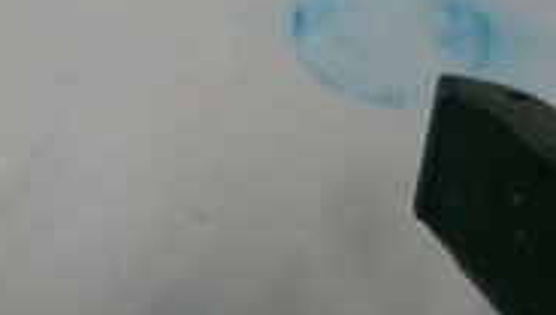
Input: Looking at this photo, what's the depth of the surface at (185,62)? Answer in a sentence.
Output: From the lens, the surface at (185,62) is about 0.163 meters away.
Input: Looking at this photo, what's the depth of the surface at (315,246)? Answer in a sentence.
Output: From the lens, the surface at (315,246) is about 0.136 meters away.
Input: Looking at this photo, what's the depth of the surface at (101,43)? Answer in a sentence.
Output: From the lens, the surface at (101,43) is about 0.167 meters away.
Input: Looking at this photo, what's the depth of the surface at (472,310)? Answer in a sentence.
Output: From the lens, the surface at (472,310) is about 0.130 meters away.
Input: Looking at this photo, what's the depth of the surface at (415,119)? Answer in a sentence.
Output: From the lens, the surface at (415,119) is about 0.154 meters away.
